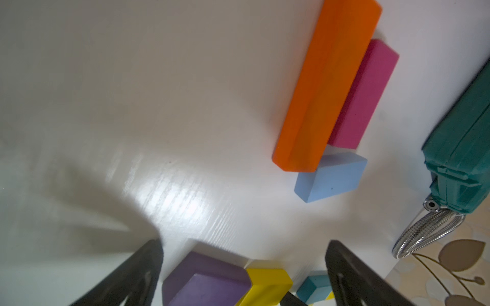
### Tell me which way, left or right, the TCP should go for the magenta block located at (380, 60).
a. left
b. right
b

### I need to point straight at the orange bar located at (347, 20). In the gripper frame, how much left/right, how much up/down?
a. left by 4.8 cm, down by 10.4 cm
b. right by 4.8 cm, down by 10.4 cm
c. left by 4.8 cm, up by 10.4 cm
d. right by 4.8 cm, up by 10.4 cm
d

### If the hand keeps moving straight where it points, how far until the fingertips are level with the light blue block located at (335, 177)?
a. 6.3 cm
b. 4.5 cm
b

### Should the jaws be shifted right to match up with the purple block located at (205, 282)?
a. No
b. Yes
a

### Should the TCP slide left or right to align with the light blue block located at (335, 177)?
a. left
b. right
b

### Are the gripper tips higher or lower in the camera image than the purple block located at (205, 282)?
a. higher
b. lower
a

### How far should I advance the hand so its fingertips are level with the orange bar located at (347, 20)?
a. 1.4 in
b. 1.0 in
a

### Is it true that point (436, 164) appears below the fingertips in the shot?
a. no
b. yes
a

